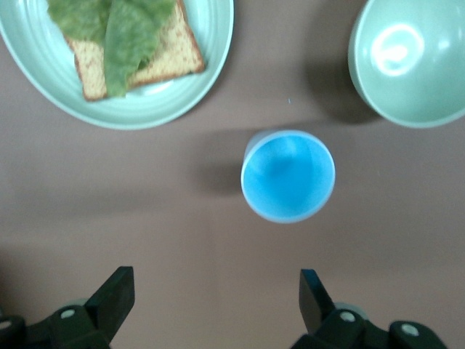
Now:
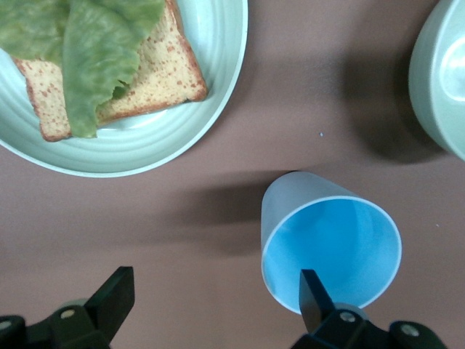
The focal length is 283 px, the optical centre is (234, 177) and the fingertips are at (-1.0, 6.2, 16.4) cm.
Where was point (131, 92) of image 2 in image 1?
[150, 66]
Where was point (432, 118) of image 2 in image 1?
[358, 83]
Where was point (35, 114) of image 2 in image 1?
[79, 81]
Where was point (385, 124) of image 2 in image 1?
[337, 95]
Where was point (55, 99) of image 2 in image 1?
[95, 70]
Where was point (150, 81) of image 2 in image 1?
[163, 57]
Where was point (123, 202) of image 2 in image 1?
[139, 152]
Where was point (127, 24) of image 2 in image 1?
[149, 16]
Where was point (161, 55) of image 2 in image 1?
[172, 39]
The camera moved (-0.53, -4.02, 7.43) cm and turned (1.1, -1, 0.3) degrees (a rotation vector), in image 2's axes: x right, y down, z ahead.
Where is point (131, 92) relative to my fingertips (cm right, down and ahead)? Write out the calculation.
Same point in image 1: (150, 66)
Lens distortion: small
Corrected for the turn = (150, 66) rotated by (-1.1, 1, -0.3) degrees = (155, 73)
Shift in x = 155 - 131 = 24 px
Pixels from centre = 155 - 234 = -79 px
Depth = (focal length * move right - pixels from centre * move ahead) / shift = (283 * (-0.53) - (-79) * 7.43) / 24 = (-149.99 - (-586.97)) / 24 = 436.98 / 24 = 18.2 cm
Right of the camera = (x - centre x) * depth / focal length = (131 - 234) * 18.2 / 283 = -6.6 cm
Down from the camera = (y - centre y) * depth / focal length = (92 - 177) * 18.2 / 283 = -5.5 cm
Offset = (right, down, depth) - fingertips = (-6.6, -5.5, 18.2) - (-1.0, 6.2, 16.4) = (-5.6, -11.7, 1.8) cm
Would closing now pinch that exact spot? no
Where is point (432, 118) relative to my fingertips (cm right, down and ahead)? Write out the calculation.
Same point in image 1: (358, 83)
Lens distortion: small
Corrected for the turn = (358, 83) rotated by (-1.1, 1, -0.3) degrees = (363, 88)
Shift in x = 363 - 432 = -69 px
Pixels from centre = 363 - 234 = 129 px
Depth = (focal length * move right - pixels from centre * move ahead) / shift = (283 * (-0.53) - 129 * 7.43) / (-69) = (-149.99 - 958.47) / (-69) = -1108.46 / (-69) = 16.1 cm
Right of the camera = (x - centre x) * depth / focal length = (432 - 234) * 16.1 / 283 = 11.3 cm
Down from the camera = (y - centre y) * depth / focal length = (118 - 177) * 16.1 / 283 = -3.4 cm
Offset = (right, down, depth) - fingertips = (11.3, -3.4, 16.1) - (-1.0, 6.2, 16.4) = (12.3, -9.6, -0.3) cm
Would closing now pinch that exact spot? no
